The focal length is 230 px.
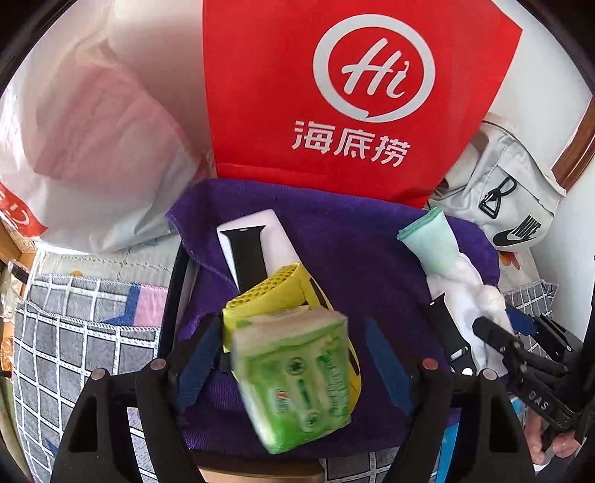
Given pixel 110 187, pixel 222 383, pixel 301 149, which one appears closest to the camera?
pixel 110 187

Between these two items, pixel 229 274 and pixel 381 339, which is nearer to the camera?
pixel 381 339

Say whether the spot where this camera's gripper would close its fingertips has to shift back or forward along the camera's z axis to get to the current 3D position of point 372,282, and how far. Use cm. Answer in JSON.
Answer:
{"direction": "forward", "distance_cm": 6.9}

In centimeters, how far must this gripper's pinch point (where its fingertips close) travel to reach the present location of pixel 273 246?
5.9

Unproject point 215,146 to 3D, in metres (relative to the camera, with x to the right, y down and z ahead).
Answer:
(-0.065, -0.092, 0.165)

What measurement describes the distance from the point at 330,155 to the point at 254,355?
0.509 ft

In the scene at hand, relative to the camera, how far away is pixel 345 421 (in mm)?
105

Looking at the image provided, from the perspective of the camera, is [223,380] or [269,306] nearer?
[269,306]

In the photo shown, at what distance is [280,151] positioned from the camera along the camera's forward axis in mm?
170

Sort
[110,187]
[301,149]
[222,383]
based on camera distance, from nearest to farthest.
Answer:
[110,187] < [222,383] < [301,149]

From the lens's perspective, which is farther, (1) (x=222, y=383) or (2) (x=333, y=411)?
(1) (x=222, y=383)

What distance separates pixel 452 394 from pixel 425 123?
0.584 feet

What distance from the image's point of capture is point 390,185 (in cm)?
19.6

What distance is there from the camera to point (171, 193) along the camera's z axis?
17.1 centimetres

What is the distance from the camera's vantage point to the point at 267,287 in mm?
123

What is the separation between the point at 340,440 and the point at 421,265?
0.185 meters

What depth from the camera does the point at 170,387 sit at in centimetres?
6.1

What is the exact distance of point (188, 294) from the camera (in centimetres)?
15.5

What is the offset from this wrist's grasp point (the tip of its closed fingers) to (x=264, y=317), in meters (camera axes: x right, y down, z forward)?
(-0.014, -0.006, -0.023)

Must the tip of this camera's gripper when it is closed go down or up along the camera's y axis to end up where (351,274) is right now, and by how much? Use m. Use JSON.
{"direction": "up", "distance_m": 0.020}

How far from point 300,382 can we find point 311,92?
6.71 inches

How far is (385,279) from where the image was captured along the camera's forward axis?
0.203 m

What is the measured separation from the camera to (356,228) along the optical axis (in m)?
0.216

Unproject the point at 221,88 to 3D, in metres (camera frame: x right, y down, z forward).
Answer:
(-0.049, -0.115, 0.118)

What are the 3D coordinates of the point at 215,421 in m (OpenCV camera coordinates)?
(-0.056, 0.115, 0.124)

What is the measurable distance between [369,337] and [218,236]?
12.6cm

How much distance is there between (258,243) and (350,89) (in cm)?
12.8
